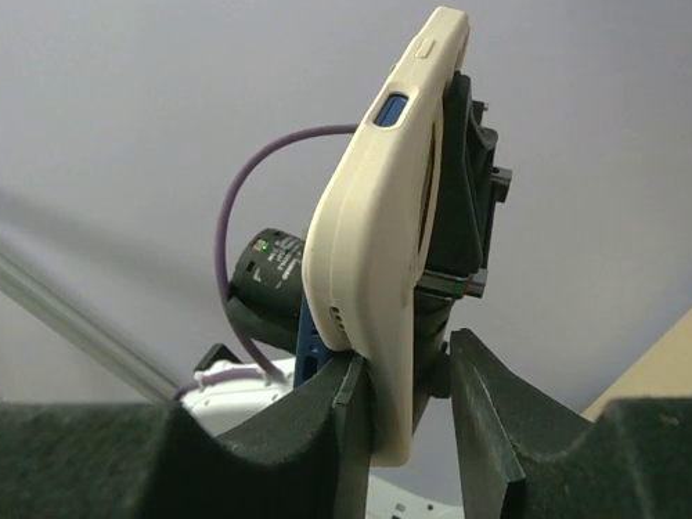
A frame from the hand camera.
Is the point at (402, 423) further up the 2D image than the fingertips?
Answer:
No.
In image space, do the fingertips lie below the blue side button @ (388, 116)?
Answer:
Yes.
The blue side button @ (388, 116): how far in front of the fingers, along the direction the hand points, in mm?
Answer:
I'd say 24 millimetres.
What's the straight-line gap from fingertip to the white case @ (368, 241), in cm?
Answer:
The gap is 4.3 centimetres.
